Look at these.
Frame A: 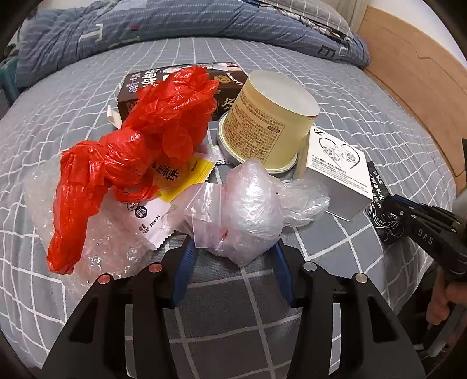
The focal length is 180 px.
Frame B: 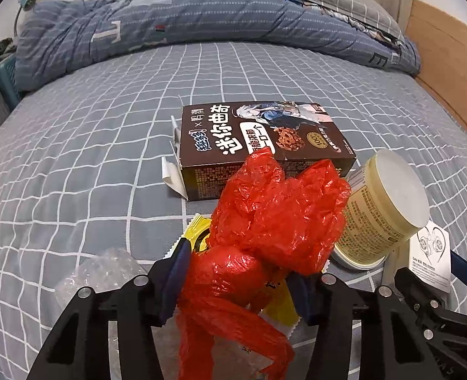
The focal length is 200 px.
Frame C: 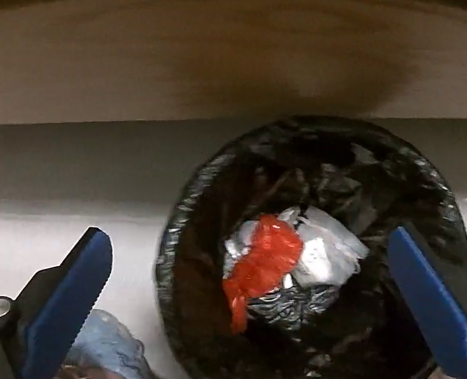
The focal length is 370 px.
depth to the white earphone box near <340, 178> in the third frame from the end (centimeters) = 12.4
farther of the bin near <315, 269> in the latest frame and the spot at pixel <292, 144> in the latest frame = bin near <315, 269> in the latest frame
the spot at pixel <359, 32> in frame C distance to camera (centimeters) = 18.7
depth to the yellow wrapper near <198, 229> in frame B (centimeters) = 15.0
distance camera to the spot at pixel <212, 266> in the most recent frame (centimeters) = 38.5
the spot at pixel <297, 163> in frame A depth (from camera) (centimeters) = 16.0
